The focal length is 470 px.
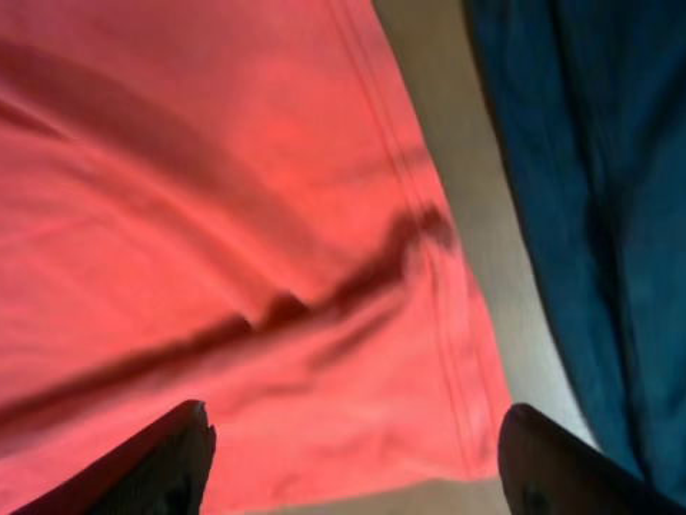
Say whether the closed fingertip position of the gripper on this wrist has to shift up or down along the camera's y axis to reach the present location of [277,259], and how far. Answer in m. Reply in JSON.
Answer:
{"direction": "up", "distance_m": 0.033}

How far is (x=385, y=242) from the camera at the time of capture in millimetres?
241

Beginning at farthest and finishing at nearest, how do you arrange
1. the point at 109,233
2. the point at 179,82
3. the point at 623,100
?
the point at 109,233 > the point at 179,82 > the point at 623,100

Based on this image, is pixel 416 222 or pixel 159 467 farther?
pixel 416 222

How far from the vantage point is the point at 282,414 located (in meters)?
0.272

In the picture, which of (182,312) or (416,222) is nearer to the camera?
(416,222)

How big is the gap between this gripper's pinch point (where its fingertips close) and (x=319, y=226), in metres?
0.158

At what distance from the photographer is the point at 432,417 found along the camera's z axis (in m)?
0.261

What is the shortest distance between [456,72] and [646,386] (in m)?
0.178

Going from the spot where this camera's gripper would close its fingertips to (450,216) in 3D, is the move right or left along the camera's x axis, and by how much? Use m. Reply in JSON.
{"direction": "right", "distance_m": 0.053}

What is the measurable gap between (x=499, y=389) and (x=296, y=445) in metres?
0.122

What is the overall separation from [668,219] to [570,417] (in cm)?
11.7

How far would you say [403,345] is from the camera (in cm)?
25.3

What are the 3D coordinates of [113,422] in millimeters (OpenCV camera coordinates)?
(-142, 102, 289)

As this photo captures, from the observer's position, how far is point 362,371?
0.852 feet

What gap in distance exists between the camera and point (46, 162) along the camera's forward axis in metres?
0.255

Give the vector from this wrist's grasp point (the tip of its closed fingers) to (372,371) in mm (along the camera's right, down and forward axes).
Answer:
(14, 29, 164)

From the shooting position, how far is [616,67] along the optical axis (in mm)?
196

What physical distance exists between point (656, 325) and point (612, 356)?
1.08 inches

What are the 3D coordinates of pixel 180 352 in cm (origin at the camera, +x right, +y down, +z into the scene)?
(-9.4, 5.5, 27.1)

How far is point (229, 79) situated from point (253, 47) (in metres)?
0.020

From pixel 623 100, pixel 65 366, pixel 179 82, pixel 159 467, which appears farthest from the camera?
pixel 65 366

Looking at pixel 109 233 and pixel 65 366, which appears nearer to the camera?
pixel 109 233

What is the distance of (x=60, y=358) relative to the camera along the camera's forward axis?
11.14 inches

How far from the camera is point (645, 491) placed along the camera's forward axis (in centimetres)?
5.9

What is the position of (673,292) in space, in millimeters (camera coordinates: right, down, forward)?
(153, 16, 209)

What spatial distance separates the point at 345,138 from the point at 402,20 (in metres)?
0.060
